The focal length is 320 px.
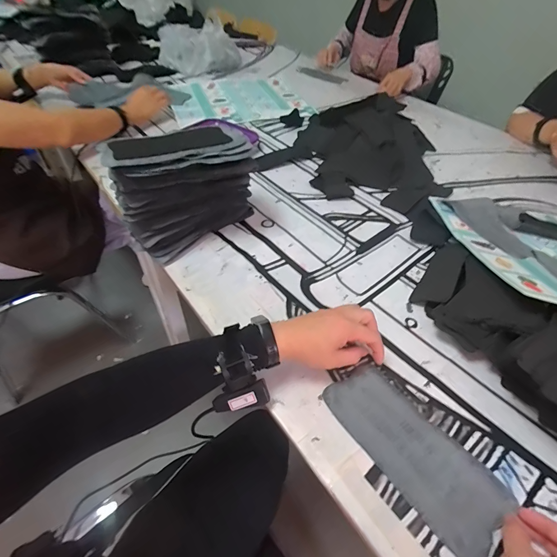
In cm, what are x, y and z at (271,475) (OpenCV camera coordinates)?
(-1.5, 38.8, 63.6)

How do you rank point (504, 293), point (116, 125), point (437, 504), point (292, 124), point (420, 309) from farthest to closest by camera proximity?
point (292, 124) → point (116, 125) → point (420, 309) → point (504, 293) → point (437, 504)

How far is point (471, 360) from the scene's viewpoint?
496 mm

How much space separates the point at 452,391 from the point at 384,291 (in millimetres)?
195

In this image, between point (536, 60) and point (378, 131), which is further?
point (536, 60)

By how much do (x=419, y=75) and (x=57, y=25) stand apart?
4.953 ft

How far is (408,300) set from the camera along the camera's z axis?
1.884 feet

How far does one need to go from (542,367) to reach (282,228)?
1.601ft

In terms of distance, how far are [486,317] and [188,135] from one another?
58.8cm

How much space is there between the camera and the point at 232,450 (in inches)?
25.06

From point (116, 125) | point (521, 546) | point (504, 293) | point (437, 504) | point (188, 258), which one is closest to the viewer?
point (521, 546)

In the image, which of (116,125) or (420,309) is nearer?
(420,309)

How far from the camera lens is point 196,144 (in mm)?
575

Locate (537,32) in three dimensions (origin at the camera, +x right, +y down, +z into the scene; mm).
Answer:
(1398, -1330, 1741)

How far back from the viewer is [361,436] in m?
0.413

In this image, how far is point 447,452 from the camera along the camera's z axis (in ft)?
1.296

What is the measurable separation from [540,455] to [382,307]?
0.279 meters

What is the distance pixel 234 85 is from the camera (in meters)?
1.323

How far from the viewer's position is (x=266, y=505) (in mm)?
613

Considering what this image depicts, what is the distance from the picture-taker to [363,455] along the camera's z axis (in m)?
0.396

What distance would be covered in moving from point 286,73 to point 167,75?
561 mm

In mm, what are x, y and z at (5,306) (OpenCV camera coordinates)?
(-836, 86, 988)

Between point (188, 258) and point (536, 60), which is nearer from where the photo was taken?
point (188, 258)
